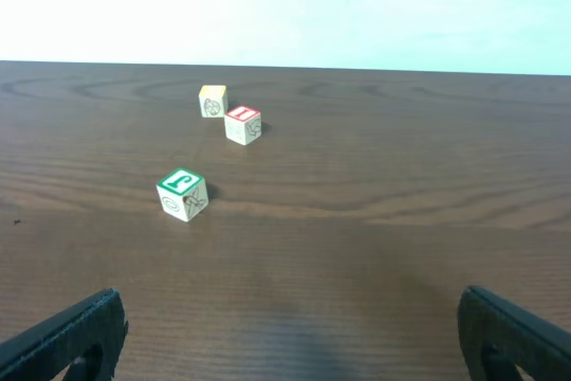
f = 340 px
The vertical direction in the picture that takes the green-topped cube seen at column 182, row 195 to the yellow cube seen at column 213, row 101 is up.
To line up with the yellow cube seen at column 213, row 101, the gripper should sidestep left.
In distance from the camera, the green-topped cube seen at column 182, row 195 compared with the yellow cube seen at column 213, row 101 is closer.
Direction to move the gripper sideways, toward the green-topped cube seen at column 182, row 195: left.
